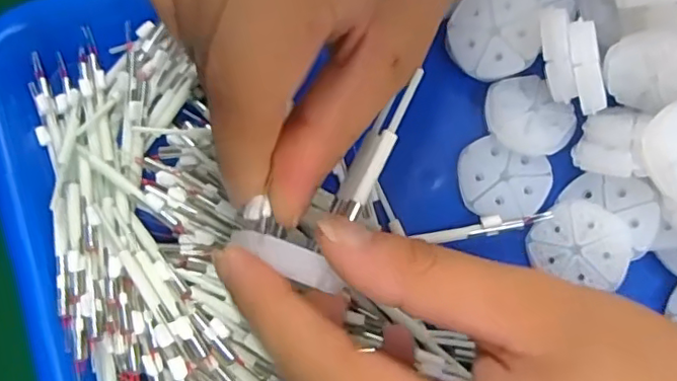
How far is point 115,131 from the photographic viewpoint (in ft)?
0.850

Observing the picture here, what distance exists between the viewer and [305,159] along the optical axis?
0.567ft

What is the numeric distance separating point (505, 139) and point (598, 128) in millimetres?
37

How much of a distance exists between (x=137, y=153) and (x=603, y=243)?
0.191 metres

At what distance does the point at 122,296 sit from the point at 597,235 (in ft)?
0.600

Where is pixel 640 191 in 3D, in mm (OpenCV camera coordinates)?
(119, 0, 237)

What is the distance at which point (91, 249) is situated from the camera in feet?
0.757

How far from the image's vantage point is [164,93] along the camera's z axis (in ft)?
0.847

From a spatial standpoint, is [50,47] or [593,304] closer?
[593,304]

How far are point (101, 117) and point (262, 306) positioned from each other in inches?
5.53

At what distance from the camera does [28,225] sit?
24.2 centimetres

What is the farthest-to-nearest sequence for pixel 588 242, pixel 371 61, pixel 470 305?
pixel 588 242
pixel 371 61
pixel 470 305

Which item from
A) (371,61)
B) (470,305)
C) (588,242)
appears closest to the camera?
(470,305)

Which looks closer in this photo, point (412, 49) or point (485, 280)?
point (485, 280)

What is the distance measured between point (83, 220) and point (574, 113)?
205mm

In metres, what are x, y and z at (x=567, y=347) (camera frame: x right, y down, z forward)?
(0.057, 0.039, 0.148)

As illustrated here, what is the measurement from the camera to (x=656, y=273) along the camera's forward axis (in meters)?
0.249

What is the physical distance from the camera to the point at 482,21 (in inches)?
9.96

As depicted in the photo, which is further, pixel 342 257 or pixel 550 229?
pixel 550 229

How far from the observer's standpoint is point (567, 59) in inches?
9.18

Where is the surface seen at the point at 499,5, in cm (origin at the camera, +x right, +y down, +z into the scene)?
(6.7, -7.7, 25.0)

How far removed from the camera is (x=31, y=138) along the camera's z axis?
25.1cm

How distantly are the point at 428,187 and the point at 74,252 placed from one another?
0.145 m
